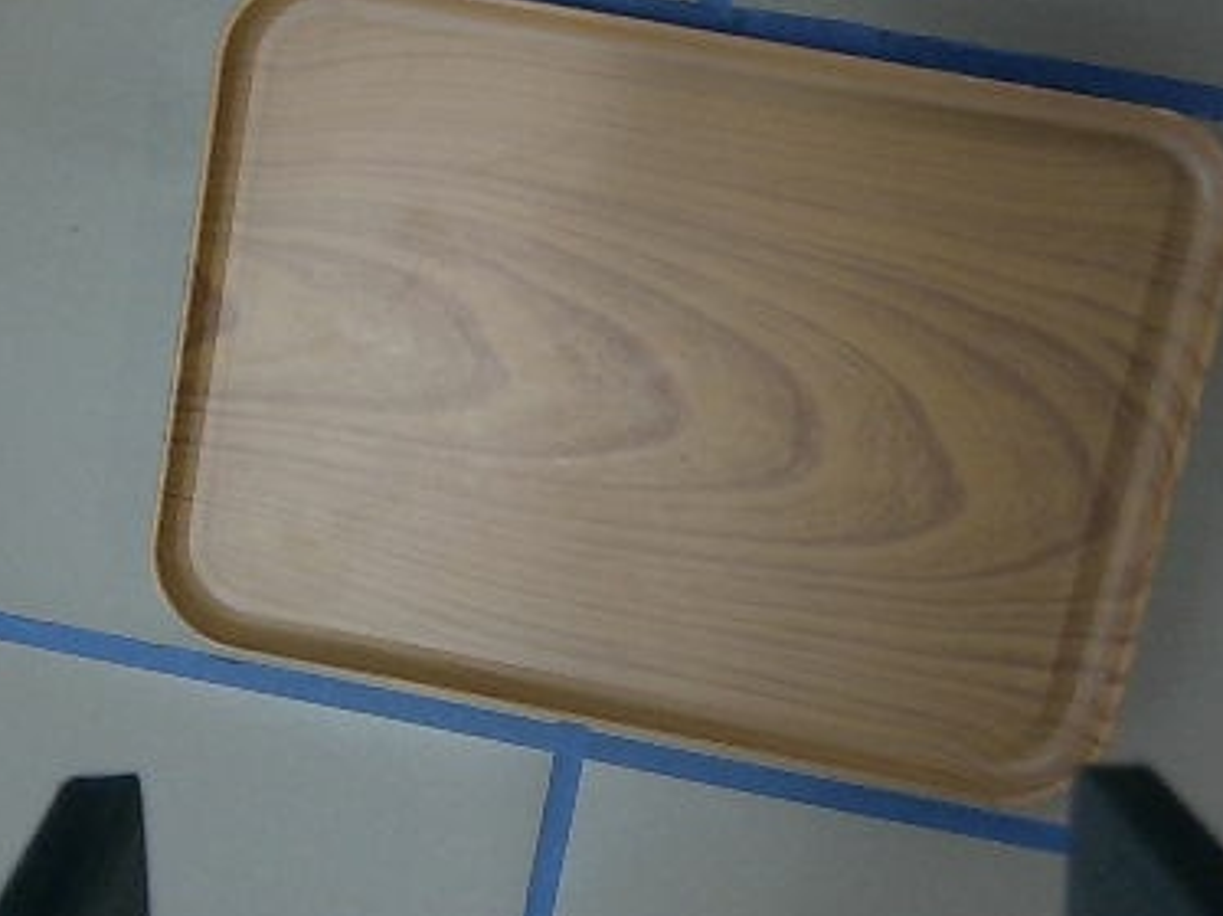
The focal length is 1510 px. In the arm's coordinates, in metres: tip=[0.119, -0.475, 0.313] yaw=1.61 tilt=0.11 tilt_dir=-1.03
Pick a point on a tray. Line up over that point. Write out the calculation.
Tray: at (662, 381)
Spot straight below the gripper: (619, 287)
Offset right in the image ≈ 0.013 m
Offset up in the image ≈ -0.030 m
Image right, in the arm's axes = (cos(yaw), sin(yaw)) = (cos(1.61), sin(1.61)) = (-0.039, 0.999)
Image up, in the arm's axes = (-sin(yaw), cos(yaw)) = (-0.999, -0.039)
Move = offset right * image right + offset up * image up = 0.013 * (-0.039, 0.999) + (-0.030) * (-0.999, -0.039) = (0.029, 0.014) m
New position = tip + move = (0.119, -0.475) + (0.029, 0.014) = (0.148, -0.461) m
Length of the move = sqrt(0.029^2 + 0.014^2) = 0.032 m
Lined up to begin with (within 0.02 m)? 0.032 >= 0.02, so no
